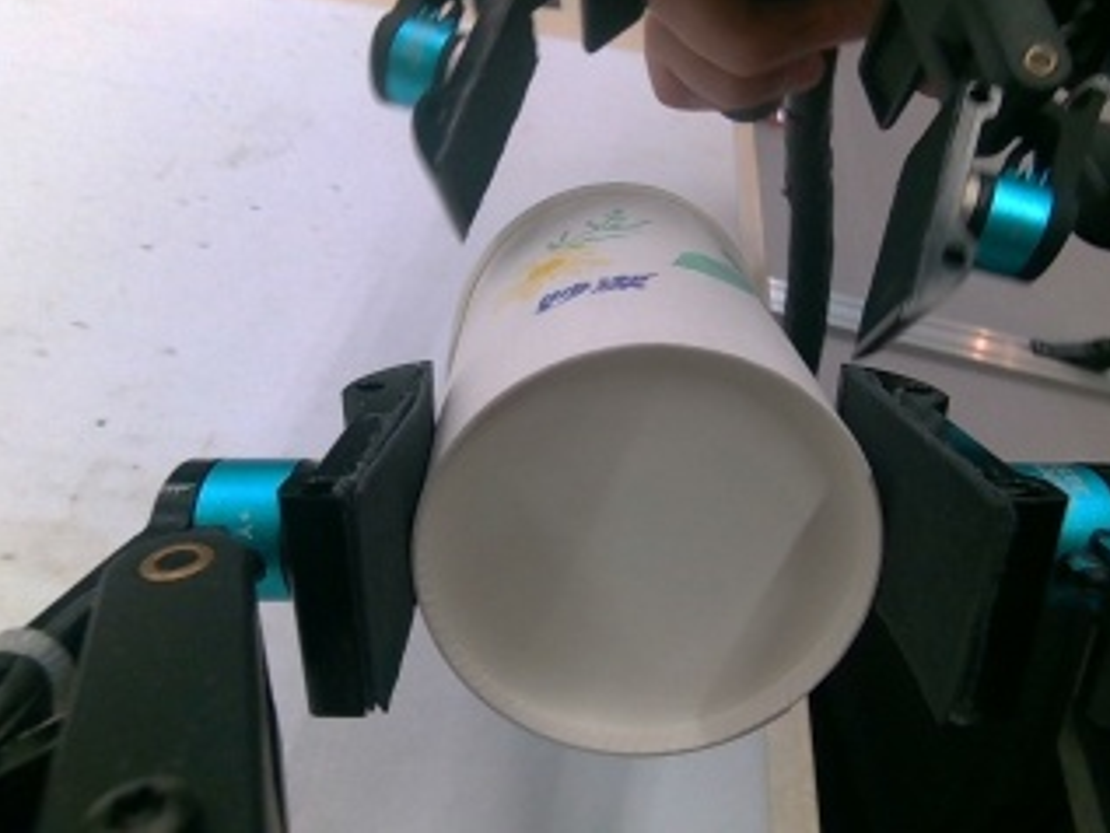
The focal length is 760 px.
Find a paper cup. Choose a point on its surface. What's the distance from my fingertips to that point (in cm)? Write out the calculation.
Where the fingertips would meet: pixel (632, 462), depth ≈ 11.4 cm
Paper cup: pixel (646, 530), depth ≈ 8.5 cm
Forward = object depth - fingertip depth = 8.5 - 11.4 = -2.9 cm
Right of the fingertips ≈ -0.1 cm
Down from the fingertips ≈ 0.6 cm
Total distance = sqrt(forward^2 + right^2 + down^2) = sqrt((-2.9)^2 + (-0.1)^2 + 0.6^2) = 3.0 cm
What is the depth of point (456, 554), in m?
0.085
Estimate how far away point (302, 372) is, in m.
0.247
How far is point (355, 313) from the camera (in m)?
0.268
